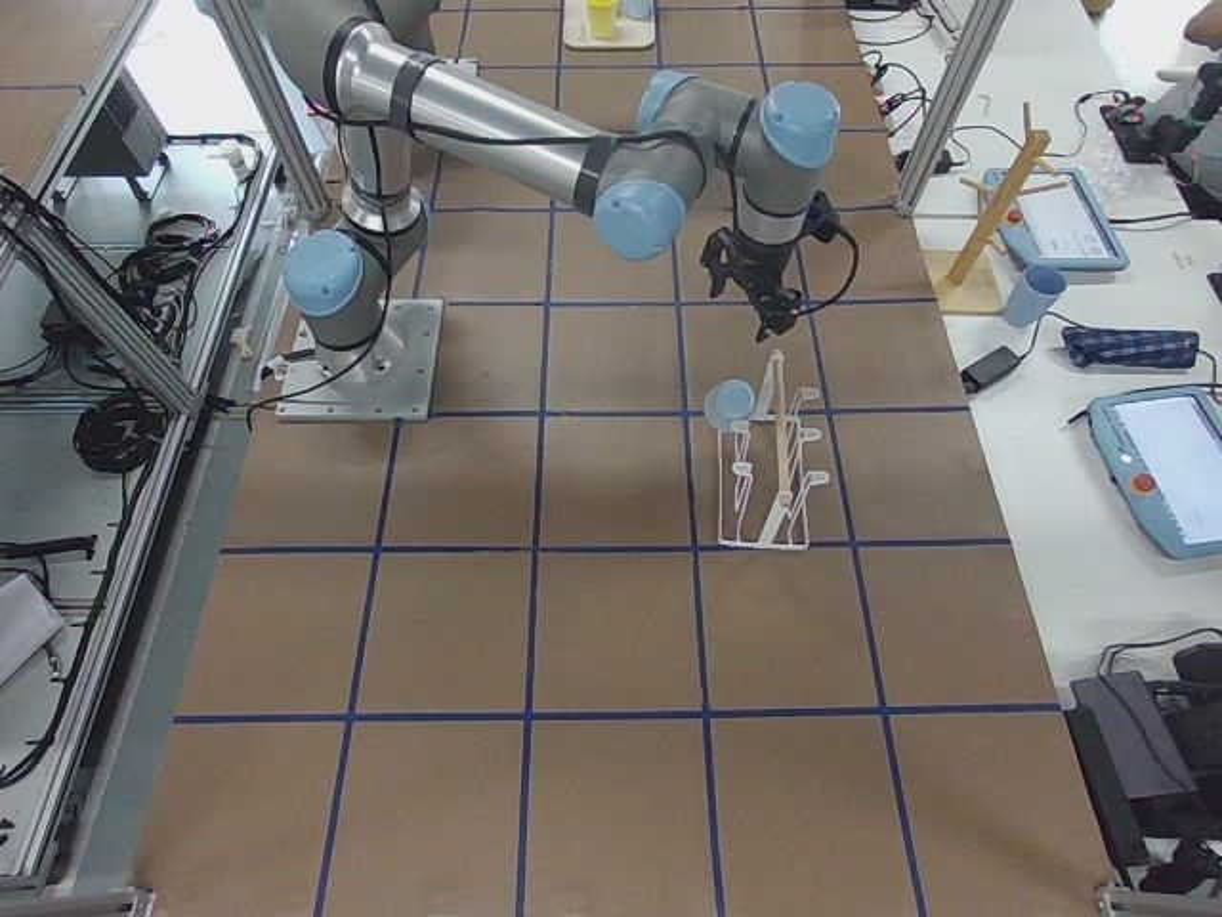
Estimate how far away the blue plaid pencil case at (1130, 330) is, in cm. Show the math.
Real size ≈ 23.9 cm
Endpoints: (1062, 329), (1198, 331)
Size in the image = √((1198 - 1062)² + (331 - 329)²) = 136 px
Focal length ≈ 700 px
Depth = focal length × real size / size in the image = 700 × 23.9 / 136 = 123.0 cm
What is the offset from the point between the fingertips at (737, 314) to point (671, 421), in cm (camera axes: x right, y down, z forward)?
-7.1, 13.6, 22.1
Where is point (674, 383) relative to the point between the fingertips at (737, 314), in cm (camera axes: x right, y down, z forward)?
-6.2, 6.9, 25.7
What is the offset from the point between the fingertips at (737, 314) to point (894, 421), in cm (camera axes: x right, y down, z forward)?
29.6, 13.7, 21.0
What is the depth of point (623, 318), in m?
1.282
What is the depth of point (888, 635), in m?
0.993
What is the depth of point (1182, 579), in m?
1.112
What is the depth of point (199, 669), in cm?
97.7
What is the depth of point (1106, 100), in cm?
170.3
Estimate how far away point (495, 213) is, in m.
1.408
